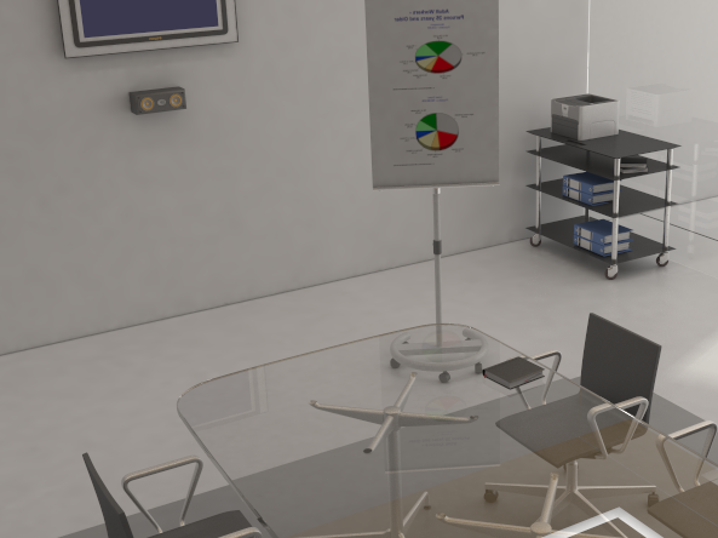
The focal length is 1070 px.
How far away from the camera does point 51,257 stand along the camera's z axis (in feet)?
20.9

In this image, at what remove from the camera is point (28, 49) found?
599 cm

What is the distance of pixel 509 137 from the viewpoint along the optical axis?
7.65m

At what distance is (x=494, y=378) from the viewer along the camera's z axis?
4.08m

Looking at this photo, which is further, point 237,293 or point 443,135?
point 237,293

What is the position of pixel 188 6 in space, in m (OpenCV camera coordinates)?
(-0.98, -1.51, 6.27)

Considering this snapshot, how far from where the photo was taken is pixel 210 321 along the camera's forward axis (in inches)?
265

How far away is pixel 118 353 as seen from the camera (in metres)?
6.34

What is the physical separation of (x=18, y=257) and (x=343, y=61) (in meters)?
2.30

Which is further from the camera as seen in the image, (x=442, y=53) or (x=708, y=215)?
(x=708, y=215)

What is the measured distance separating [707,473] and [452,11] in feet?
9.16

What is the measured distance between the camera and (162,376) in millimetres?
6014

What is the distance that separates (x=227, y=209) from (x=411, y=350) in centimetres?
271

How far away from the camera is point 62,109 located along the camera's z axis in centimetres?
616

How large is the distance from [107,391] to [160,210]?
1.26m

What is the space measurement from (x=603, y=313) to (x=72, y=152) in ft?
10.8

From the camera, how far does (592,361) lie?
4459mm

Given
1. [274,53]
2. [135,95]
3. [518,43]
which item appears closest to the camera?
[135,95]

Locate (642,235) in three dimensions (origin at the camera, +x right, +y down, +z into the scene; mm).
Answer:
(2039, -239, 7603)

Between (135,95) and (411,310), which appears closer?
(135,95)

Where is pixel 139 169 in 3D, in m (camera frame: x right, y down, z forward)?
(-1.29, -0.59, 6.47)

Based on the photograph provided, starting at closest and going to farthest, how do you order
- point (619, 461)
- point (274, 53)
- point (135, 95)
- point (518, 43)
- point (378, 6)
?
point (619, 461), point (378, 6), point (135, 95), point (274, 53), point (518, 43)

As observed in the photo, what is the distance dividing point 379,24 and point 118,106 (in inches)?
71.4
